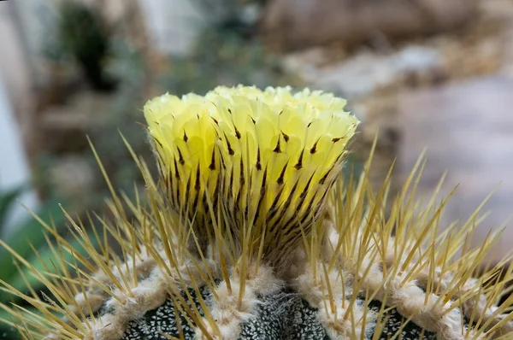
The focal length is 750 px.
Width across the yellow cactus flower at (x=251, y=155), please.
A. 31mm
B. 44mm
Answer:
B
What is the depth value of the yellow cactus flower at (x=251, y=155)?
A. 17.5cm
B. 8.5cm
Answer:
A
